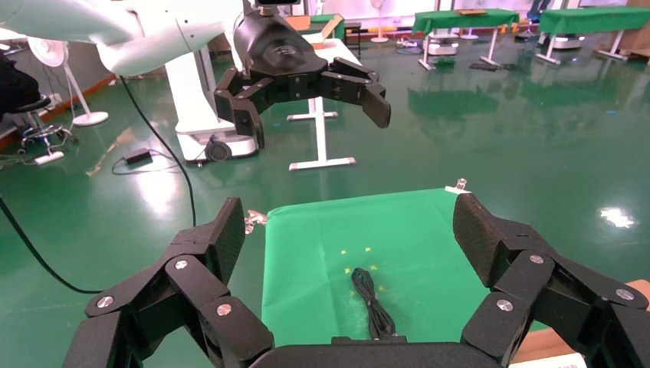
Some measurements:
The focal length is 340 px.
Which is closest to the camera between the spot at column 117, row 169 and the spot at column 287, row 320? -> The spot at column 287, row 320.
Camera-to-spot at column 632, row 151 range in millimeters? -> 2084 mm.
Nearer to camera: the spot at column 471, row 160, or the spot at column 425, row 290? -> The spot at column 425, row 290.
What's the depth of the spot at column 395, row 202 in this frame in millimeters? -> 958 mm.
